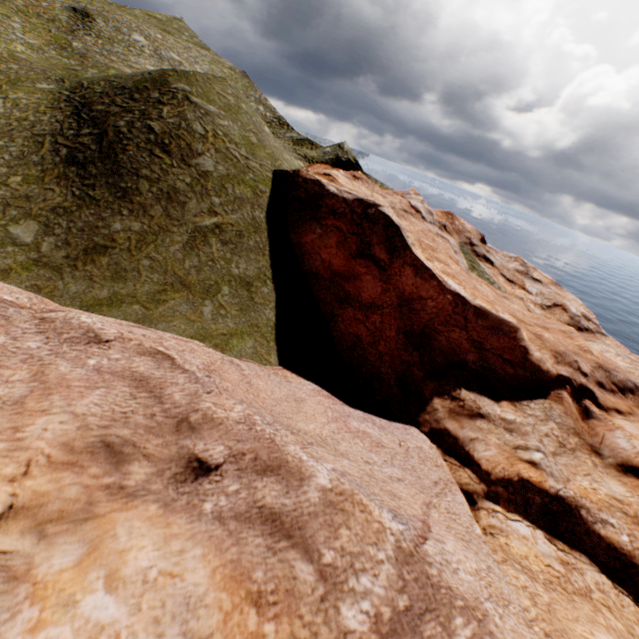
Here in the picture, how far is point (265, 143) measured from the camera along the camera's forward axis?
26.0m

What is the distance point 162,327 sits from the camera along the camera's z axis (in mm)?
16453

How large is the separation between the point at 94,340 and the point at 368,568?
12.9 m

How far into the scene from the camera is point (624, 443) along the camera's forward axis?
20688 mm

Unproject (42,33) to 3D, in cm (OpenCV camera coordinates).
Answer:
(-2976, -3072, 3431)

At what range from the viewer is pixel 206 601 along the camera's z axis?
328 inches

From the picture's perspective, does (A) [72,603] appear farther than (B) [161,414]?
No

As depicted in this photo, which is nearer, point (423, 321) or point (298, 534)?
point (298, 534)

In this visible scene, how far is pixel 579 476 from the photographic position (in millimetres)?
18031

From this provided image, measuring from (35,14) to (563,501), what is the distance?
6635cm

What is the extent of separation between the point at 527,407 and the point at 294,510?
59.4 ft

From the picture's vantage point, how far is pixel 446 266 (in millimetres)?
23484

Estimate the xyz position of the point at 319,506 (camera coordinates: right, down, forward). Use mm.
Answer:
(-16, 6061, 10344)

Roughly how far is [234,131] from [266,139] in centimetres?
349

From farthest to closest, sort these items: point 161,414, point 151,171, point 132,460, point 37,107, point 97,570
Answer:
point 37,107, point 151,171, point 161,414, point 132,460, point 97,570

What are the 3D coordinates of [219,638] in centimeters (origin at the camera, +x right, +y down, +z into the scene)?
(-247, 785, 786)

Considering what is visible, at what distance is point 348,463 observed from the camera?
508 inches

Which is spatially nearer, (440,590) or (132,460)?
(440,590)

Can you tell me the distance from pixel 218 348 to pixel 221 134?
16.2 meters

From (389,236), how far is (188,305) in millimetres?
13337

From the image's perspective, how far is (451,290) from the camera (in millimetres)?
20438

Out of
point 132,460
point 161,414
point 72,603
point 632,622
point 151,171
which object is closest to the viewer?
point 72,603

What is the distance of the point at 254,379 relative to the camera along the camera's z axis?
1686 centimetres
